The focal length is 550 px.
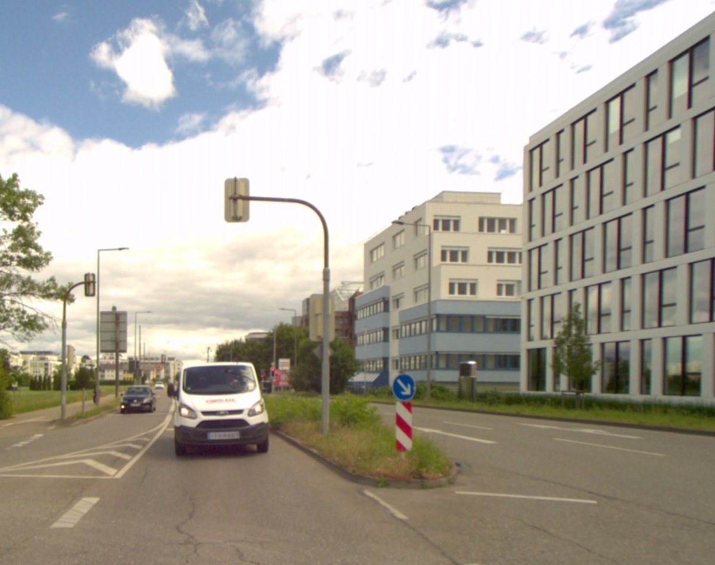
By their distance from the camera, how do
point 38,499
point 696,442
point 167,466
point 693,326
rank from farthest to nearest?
1. point 693,326
2. point 696,442
3. point 167,466
4. point 38,499

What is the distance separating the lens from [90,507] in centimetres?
632

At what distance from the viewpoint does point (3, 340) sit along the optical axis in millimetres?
27911

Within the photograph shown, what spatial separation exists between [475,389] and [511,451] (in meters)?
35.7

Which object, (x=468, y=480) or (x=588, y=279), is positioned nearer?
(x=468, y=480)

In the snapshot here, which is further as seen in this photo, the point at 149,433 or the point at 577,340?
the point at 577,340

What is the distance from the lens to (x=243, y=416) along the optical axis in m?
10.8

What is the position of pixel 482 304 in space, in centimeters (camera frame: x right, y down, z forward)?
(1124, 266, 5900)

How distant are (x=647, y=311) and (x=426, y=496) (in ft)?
99.7

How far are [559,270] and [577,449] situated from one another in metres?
29.8

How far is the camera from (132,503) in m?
6.61

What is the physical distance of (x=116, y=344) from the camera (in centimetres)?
4221

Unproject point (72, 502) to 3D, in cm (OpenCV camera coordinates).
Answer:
(-395, 300, 655)

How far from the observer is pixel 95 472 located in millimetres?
8905

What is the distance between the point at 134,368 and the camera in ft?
202

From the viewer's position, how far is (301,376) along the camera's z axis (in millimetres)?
61705

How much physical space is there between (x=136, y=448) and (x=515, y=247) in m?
56.1

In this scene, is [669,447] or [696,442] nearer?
[669,447]

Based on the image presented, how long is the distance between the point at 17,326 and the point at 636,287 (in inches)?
1371

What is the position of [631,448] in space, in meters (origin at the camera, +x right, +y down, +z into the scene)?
(5.69, 3.70, 13.27)

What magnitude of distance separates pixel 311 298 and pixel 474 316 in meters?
46.8

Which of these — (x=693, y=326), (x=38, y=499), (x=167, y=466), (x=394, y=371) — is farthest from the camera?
(x=394, y=371)

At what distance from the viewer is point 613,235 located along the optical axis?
124 ft
